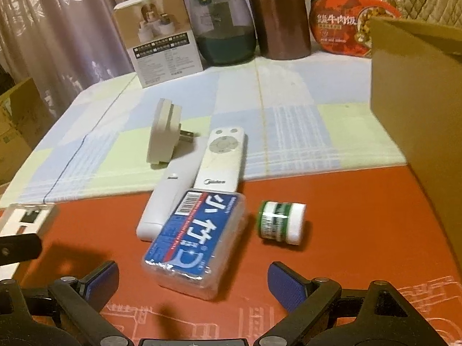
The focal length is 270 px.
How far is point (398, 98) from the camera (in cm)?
20.4
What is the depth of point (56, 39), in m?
1.253
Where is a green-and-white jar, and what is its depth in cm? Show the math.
Pixel: (281, 220)
Opposite edges: (278, 242), (283, 202)
Apparent size = √((283 − 278)² + (242 − 202)²) = 40 px
Physical size ≈ 2.9 cm
Depth = focal length × physical size / apparent size = 270 × 2.9 / 40 = 19.6 cm
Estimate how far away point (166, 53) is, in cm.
47.4
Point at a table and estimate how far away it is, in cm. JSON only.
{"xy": [357, 223], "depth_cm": 19.4}
